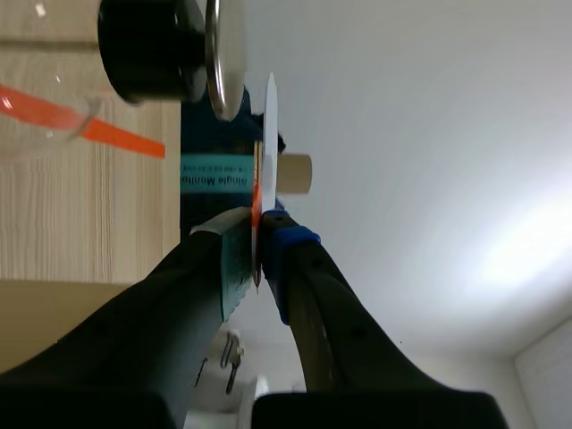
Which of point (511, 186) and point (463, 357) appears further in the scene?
point (463, 357)

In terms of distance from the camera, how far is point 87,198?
29.3cm

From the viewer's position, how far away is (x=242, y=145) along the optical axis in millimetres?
606

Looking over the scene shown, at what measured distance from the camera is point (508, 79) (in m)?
0.90

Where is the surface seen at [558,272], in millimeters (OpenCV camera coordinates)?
(1168, 262, 1511)

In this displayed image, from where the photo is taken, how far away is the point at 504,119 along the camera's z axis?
985 millimetres

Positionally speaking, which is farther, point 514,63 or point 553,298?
point 553,298

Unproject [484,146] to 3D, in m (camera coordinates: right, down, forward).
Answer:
(0.589, -0.202, 1.056)

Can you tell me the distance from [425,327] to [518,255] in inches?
31.85

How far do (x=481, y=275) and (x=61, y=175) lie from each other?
1718 millimetres

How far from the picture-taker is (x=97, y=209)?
0.31m

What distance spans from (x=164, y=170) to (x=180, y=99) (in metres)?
0.37

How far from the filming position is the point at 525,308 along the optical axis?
5.867 ft

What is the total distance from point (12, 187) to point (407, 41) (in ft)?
2.88

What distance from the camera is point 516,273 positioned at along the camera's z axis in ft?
5.10

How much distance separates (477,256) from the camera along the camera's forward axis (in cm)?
148.1

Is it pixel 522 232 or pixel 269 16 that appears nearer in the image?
pixel 269 16

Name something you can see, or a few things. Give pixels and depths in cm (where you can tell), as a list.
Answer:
- paddle [269,134]
- cap [225,54]: 11.4 cm
